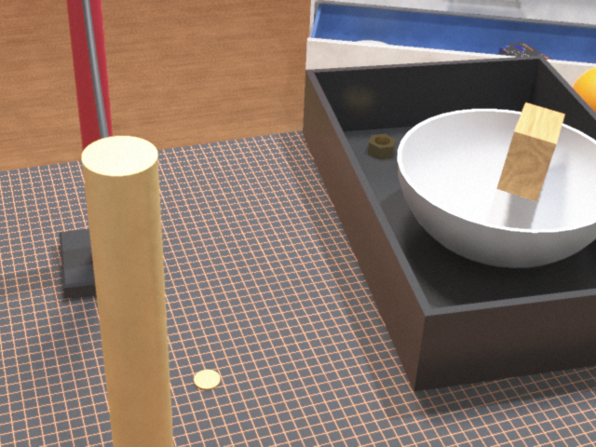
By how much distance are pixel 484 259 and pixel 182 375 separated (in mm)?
265

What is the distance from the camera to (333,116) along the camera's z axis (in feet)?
2.949

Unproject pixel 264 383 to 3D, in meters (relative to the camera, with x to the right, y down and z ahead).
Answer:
(-0.025, 0.119, 0.721)

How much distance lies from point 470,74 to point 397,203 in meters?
0.190

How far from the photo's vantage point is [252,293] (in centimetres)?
80.5

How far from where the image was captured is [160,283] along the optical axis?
1.392 ft

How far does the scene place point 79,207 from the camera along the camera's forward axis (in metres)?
0.895

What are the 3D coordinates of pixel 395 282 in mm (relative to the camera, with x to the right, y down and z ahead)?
(75, 45, 739)

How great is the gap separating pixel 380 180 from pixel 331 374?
0.272 m

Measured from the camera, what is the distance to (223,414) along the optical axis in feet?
2.279

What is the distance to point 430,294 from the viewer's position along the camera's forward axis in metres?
0.807

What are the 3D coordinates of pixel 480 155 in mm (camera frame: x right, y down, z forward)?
(176, -66, 926)

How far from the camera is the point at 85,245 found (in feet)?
2.706

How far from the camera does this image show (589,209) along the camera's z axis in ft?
2.835

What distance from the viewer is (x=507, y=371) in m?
0.729

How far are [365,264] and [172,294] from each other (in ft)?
0.536

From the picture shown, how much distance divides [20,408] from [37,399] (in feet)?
0.043
